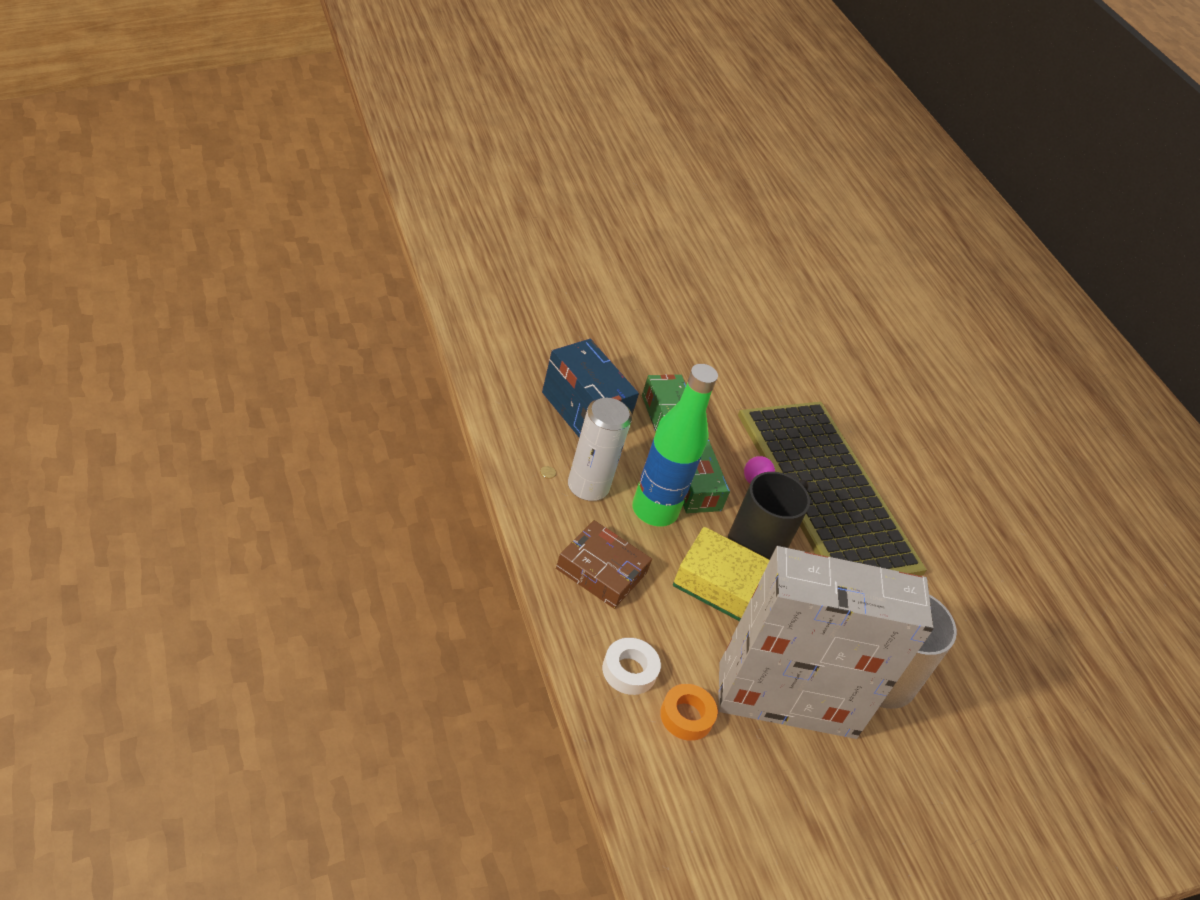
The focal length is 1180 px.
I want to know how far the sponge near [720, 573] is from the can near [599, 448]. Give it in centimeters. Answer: 20 cm
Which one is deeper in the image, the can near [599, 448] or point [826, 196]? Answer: point [826, 196]
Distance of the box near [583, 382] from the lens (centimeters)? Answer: 149 cm
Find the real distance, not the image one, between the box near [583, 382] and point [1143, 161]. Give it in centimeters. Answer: 104 cm
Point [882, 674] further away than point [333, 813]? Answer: nope
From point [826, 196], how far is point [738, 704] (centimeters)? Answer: 110 cm
